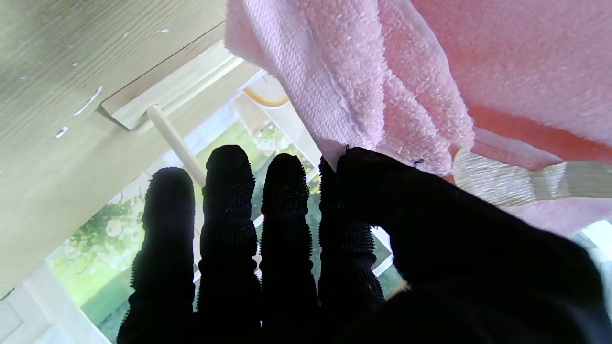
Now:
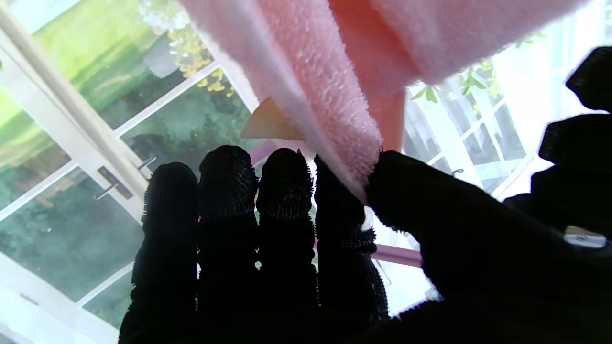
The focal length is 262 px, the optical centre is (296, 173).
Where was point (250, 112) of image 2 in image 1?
hidden
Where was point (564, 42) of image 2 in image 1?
out of view
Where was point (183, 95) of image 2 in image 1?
hidden
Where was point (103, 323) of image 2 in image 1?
out of view
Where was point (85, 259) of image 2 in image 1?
out of view
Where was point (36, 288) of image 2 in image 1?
out of view
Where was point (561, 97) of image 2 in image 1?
out of view
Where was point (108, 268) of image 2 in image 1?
out of view
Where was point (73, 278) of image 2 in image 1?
out of view
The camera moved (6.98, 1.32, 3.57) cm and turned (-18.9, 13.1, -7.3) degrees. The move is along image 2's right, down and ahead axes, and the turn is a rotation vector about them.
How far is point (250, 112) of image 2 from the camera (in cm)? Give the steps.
In image 1: hidden, so can't triangulate
Depth by eye ~ 47.5 cm
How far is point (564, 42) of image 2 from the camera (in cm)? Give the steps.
In image 1: out of view, so can't triangulate
Depth by eye ~ 58.2 cm
